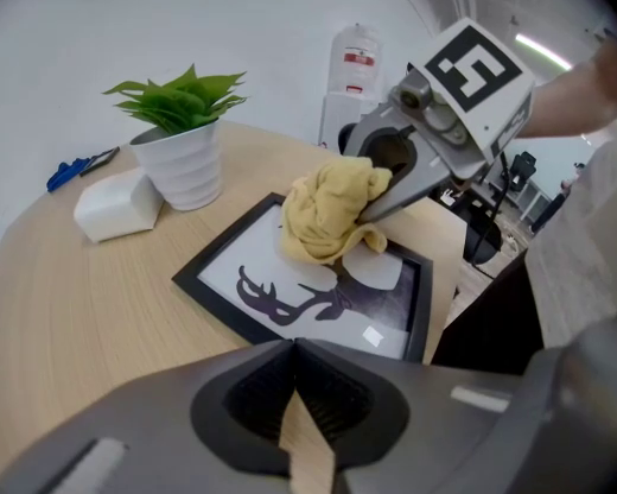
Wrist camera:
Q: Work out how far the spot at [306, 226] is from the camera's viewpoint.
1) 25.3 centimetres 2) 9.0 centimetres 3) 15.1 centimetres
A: 3
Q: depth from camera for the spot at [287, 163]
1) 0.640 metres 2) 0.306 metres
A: 2
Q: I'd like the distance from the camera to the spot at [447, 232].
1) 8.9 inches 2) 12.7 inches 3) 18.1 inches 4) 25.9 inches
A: 1
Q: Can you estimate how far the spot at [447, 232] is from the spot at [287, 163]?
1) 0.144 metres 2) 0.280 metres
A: 2
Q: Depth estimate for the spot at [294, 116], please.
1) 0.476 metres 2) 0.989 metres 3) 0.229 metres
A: 2
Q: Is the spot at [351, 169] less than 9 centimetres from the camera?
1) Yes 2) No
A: 2
